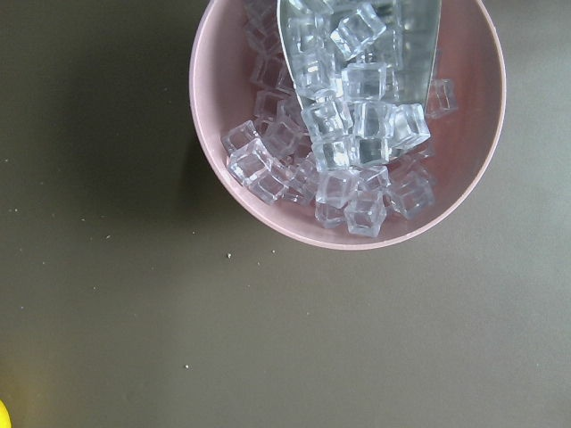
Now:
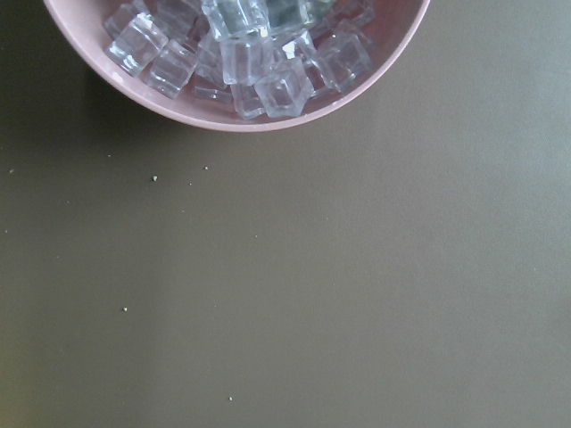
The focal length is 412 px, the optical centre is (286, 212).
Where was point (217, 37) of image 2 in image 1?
[318, 170]
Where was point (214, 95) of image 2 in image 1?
[295, 199]
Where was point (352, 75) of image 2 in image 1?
[418, 205]
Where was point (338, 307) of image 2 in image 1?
[369, 382]
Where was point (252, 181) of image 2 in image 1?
[310, 266]
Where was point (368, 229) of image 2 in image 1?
[402, 317]
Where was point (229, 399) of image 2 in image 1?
out of view
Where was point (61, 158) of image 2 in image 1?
[152, 230]
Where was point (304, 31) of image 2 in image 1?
[384, 168]
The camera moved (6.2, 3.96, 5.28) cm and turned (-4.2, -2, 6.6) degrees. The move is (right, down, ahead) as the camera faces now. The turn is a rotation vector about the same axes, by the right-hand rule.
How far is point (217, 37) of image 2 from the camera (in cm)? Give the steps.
Match in image 1: (318, 170)
Lens distortion: small
With the camera's turn undone = (318, 170) rotated by (4.2, 2, -6.6) degrees = (326, 135)
Shift in x = 326 − 217 = 109 px
Pixels from centre = 326 − 286 = 40 px
Depth = (focal length × move right − pixels from centre × move ahead) ÷ shift = (412 × 6.2 − 40 × 5.28) ÷ 109 = (2554.4 − 211.2) ÷ 109 = 2343.2 ÷ 109 = 21.5 cm
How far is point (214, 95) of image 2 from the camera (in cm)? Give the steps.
Match in image 1: (295, 199)
Lens distortion: small
With the camera's turn undone = (295, 199) rotated by (4.2, 2, -6.6) degrees = (306, 167)
Shift in x = 306 − 214 = 92 px
Pixels from centre = 306 − 286 = 20 px
Depth = (focal length × move right − pixels from centre × move ahead) ÷ shift = (412 × 6.2 − 20 × 5.28) ÷ 92 = (2554.4 − 105.6) ÷ 92 = 2448.8 ÷ 92 = 26.6 cm
